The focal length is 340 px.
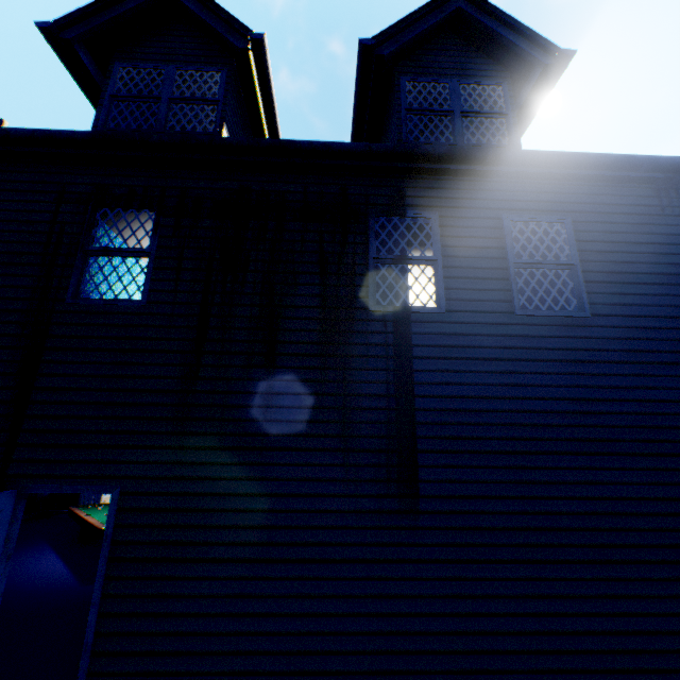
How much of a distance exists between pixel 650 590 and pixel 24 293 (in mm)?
8387

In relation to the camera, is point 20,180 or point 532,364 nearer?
point 532,364

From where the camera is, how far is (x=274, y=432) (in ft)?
13.5

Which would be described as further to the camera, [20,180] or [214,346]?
[20,180]

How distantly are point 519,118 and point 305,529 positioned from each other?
7.97 m

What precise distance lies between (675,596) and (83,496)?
605 inches

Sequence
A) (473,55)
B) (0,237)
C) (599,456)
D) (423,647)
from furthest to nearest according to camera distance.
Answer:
(473,55), (0,237), (599,456), (423,647)

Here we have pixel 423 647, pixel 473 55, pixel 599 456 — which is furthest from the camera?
pixel 473 55

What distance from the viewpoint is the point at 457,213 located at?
509 centimetres

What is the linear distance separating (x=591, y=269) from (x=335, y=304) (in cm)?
375

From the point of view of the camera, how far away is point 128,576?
12.0 feet

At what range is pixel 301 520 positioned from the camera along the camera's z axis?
3.87 metres

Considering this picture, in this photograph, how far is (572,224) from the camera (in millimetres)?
5113

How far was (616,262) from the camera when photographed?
4957mm

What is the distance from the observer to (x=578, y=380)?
4.44 metres

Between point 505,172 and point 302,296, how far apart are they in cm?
365

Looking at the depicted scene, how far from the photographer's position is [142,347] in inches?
171

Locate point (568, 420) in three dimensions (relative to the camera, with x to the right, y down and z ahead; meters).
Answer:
(2.89, 1.01, 4.29)

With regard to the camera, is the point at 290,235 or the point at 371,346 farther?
the point at 290,235

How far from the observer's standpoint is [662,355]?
4586 millimetres

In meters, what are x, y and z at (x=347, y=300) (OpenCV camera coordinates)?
(0.11, -0.54, 4.64)

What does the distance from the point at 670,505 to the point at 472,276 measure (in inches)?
143

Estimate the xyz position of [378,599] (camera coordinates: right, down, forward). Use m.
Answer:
(0.42, 2.81, 3.68)
